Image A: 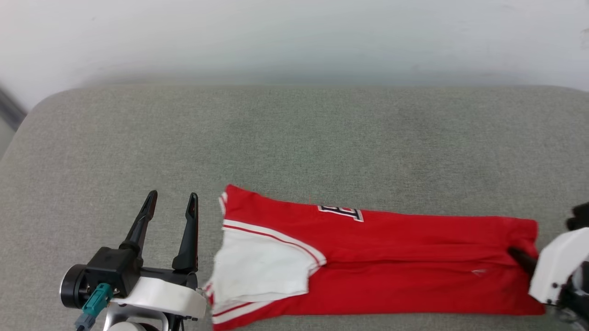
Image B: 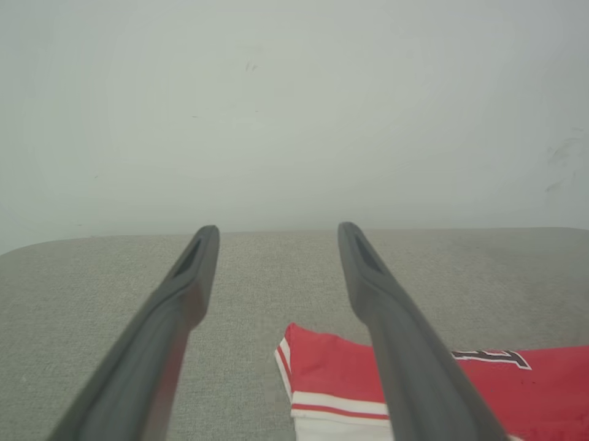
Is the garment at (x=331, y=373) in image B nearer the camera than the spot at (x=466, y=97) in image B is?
Yes.
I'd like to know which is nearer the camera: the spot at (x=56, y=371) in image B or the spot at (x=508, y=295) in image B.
spot at (x=56, y=371) in image B
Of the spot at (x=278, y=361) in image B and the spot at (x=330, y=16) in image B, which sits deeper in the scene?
spot at (x=330, y=16) in image B
